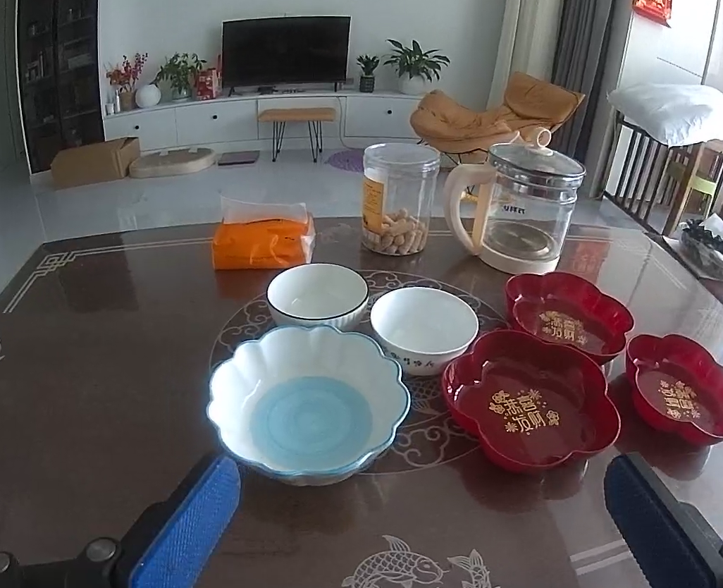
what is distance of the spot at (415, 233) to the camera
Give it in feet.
2.1 feet
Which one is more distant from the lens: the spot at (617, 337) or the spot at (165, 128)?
The spot at (165, 128)
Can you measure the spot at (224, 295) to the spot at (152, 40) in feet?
9.3 feet
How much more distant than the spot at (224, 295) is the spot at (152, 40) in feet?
5.9 feet
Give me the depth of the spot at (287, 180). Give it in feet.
7.6 feet
